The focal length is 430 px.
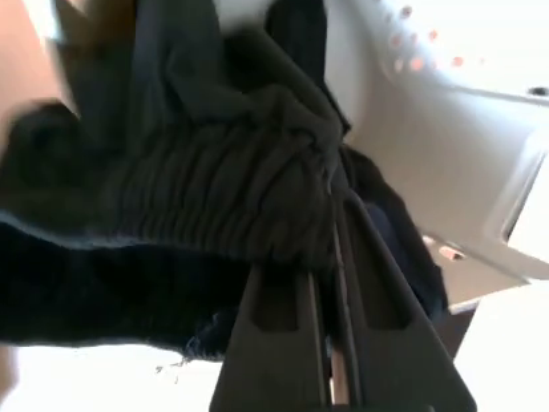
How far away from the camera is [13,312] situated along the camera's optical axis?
0.840ft

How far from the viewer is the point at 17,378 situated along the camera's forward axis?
24.06 inches

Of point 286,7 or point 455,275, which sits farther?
point 286,7

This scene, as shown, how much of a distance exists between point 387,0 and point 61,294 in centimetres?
47.9

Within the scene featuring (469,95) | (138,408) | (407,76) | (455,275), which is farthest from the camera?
(138,408)

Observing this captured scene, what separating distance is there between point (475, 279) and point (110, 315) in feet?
0.994

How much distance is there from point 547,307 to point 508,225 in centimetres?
30.9

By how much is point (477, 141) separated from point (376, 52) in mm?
202

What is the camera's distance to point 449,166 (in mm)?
474

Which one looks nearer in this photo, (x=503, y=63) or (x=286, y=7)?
(x=503, y=63)

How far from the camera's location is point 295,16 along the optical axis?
537mm

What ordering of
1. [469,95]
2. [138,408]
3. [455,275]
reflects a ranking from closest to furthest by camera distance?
1. [455,275]
2. [469,95]
3. [138,408]

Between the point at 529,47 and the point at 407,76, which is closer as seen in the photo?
the point at 529,47

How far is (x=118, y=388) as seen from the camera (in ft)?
2.169

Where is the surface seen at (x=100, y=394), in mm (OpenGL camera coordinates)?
(-263, -286, -654)

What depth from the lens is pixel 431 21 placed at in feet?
1.603

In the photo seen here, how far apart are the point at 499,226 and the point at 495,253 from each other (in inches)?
1.13

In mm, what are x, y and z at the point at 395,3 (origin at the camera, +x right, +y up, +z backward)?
(145, 241, -516)

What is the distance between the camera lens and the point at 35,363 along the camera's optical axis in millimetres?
614

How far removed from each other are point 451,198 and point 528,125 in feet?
0.329

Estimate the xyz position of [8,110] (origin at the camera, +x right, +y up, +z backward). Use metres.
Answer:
(-0.319, 0.114, -0.526)

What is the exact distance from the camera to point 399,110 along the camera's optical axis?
0.557 meters

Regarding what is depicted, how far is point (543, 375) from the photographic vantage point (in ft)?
1.981
